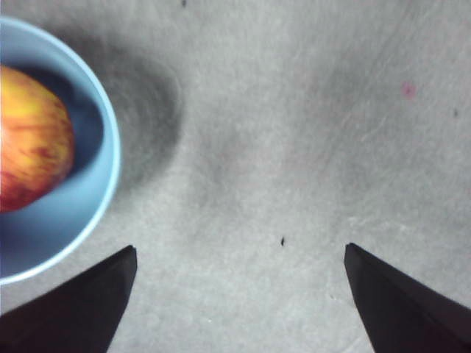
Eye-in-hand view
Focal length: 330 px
the apple located at <29, 136> left/right from fingers:
91 millimeters to the left
Up/down (gripper camera) from the tool axis to the apple located at <29, 136>:
up
forward gap from fingertips along the gripper's axis to the apple located at <29, 136>:
34 millimeters
